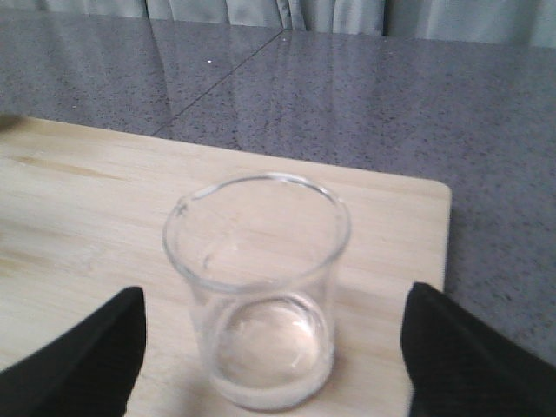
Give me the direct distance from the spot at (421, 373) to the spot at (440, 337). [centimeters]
1.7 cm
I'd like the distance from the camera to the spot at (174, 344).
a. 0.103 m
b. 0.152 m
b
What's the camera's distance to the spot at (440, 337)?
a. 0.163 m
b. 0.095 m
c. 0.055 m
b
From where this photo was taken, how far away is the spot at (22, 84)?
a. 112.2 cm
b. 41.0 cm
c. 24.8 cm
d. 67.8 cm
b
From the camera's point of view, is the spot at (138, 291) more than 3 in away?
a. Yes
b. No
a
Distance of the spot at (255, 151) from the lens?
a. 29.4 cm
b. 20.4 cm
a
